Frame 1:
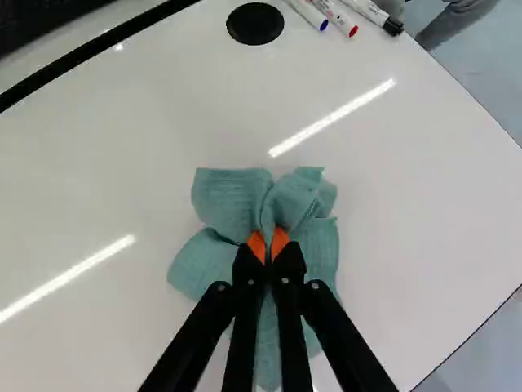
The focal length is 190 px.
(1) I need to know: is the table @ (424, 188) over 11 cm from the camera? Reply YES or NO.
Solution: YES.
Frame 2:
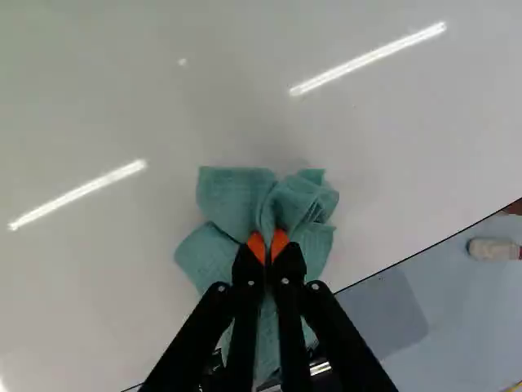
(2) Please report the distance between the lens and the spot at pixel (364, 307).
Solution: That's 100.0 cm.
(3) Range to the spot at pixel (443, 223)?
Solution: Depth: 23.7 cm.
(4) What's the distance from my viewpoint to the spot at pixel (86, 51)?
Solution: Somewhere near 23.6 cm.
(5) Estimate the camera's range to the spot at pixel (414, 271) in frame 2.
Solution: Depth: 99.1 cm.
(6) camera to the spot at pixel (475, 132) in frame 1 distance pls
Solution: Around 25.7 cm.
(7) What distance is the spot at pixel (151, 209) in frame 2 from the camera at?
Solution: Roughly 24.0 cm from the viewpoint.
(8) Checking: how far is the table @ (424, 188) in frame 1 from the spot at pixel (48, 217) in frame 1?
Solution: Somewhere around 47.3 cm.
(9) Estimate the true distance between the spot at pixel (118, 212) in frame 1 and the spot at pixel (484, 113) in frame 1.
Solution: I get 51.0 cm.
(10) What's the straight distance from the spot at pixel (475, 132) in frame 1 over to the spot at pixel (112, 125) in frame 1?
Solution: Somewhere around 49.7 cm.
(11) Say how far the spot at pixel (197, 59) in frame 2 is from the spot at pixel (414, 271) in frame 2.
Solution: Looks like 124.3 cm.
